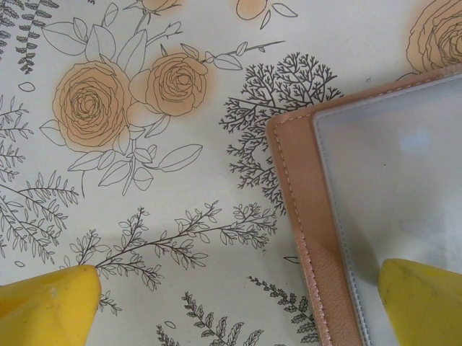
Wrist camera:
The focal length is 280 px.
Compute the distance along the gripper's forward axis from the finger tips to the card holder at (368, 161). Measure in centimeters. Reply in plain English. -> For the fingertips to be even with the card holder at (368, 161), the arm must advance 2.3 cm.
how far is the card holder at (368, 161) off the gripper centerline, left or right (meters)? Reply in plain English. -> To be in line with the card holder at (368, 161), the fingertips should slide 0.047 m to the right.
